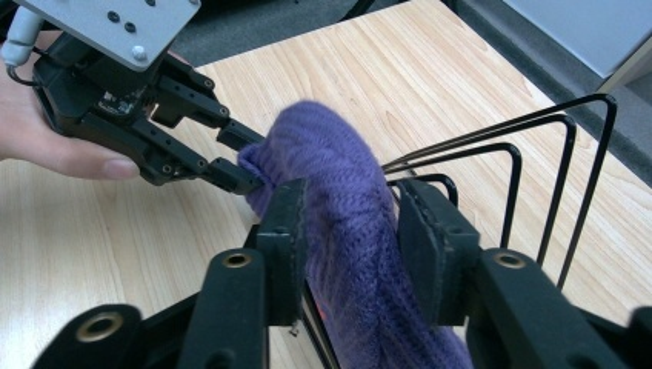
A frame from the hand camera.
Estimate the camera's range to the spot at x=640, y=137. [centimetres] roughly 110.1 cm
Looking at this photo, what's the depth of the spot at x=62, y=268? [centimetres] roughly 27.8 cm
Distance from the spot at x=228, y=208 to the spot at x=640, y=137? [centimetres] roughly 139.4 cm
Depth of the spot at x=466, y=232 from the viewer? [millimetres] roughly 73 mm
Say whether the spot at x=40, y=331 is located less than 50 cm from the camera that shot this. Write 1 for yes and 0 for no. 1
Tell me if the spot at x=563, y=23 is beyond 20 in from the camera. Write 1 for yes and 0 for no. 1
